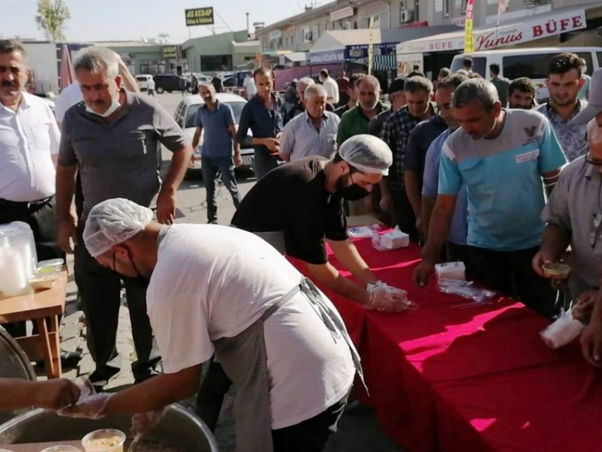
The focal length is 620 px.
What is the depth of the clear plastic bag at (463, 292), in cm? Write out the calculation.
Opposite edges: (438, 282), (493, 299)
Physical span: about 26.3 cm
Span in the image = sqrt((493 - 438)^2 + (299 - 282)^2) = 58 px
Distance = focal length * physical span / span in the image = 620 * 26.3 / 58 = 281.1 cm
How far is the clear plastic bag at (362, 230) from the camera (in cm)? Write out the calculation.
Opposite edges: (347, 231), (380, 228)
Physical span: about 21.4 cm
Span in the image = sqrt((380 - 347)^2 + (231 - 228)^2) = 33 px
Distance = focal length * physical span / span in the image = 620 * 21.4 / 33 = 402.1 cm
